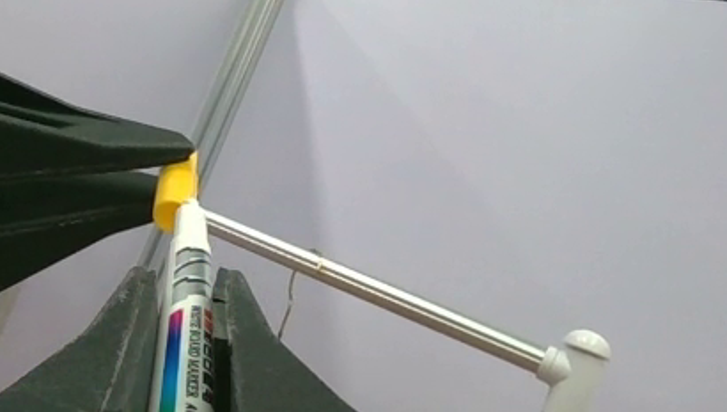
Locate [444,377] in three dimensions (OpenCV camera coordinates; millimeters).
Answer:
(75, 169, 787)

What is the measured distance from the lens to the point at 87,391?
84 mm

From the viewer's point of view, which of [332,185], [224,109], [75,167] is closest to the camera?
[75,167]

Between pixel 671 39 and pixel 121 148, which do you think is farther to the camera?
pixel 671 39

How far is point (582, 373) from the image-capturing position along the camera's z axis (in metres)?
0.551

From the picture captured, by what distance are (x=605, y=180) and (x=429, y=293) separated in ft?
0.669

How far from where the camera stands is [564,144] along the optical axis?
32.23 inches

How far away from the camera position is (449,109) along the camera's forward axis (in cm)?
88.2

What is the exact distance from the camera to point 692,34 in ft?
2.628

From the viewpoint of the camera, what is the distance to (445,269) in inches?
32.63

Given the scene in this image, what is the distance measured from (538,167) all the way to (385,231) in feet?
0.565

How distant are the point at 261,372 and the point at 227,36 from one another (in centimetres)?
92.7

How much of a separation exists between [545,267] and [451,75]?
24.4 cm

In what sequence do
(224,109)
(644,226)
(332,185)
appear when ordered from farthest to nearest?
(224,109), (332,185), (644,226)

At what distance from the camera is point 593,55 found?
0.834 meters

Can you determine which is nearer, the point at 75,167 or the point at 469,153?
the point at 75,167

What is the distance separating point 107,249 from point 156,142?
700 millimetres

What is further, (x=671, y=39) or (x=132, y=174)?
(x=671, y=39)

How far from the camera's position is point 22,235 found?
0.205 metres

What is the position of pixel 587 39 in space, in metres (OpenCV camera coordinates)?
(0.227, -0.173, 0.841)

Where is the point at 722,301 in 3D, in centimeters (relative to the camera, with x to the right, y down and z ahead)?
(30.2, 8.1, 72.4)

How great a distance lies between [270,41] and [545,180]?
0.411m

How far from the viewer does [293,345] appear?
0.860 meters
